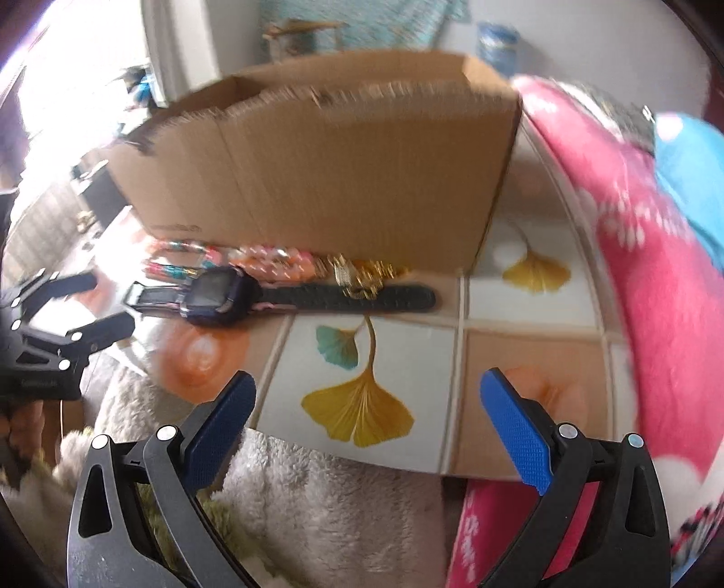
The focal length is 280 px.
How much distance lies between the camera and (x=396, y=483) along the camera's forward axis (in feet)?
0.430

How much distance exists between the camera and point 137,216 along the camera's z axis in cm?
17.8

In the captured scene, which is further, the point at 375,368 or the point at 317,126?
the point at 375,368

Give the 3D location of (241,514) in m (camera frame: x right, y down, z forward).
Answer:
(-0.076, 0.128, 0.114)

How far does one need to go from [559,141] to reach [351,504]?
1.821ft

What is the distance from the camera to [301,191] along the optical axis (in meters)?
0.134

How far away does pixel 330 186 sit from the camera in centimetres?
12.9

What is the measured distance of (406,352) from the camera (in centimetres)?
13.8

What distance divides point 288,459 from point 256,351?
0.065 metres

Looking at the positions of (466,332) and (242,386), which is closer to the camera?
(242,386)

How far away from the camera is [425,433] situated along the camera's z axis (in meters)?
0.113

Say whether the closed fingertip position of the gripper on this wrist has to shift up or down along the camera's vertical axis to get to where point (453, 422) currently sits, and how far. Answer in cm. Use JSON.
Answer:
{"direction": "down", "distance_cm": 2.0}

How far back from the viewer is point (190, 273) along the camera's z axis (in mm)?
172

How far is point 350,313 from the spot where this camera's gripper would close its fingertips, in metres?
0.039

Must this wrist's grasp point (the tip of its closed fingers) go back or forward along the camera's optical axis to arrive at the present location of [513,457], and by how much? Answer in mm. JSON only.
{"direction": "back", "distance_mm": 55}

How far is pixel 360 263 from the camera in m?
0.169

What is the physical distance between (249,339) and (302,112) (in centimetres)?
12.0

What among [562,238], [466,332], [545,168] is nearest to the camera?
[466,332]

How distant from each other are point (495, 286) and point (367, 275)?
7.9cm

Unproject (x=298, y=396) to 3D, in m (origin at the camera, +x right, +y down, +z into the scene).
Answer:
(-0.035, 0.047, 0.126)

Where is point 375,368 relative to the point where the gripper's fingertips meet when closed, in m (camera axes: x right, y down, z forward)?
(0.002, -0.002, 0.004)

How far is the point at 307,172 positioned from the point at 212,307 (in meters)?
0.094

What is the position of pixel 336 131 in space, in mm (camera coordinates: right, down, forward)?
(-14, -71, 103)

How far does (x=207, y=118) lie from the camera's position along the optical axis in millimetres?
100

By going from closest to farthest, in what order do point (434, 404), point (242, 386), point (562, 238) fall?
point (242, 386), point (434, 404), point (562, 238)

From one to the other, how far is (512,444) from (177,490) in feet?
0.331
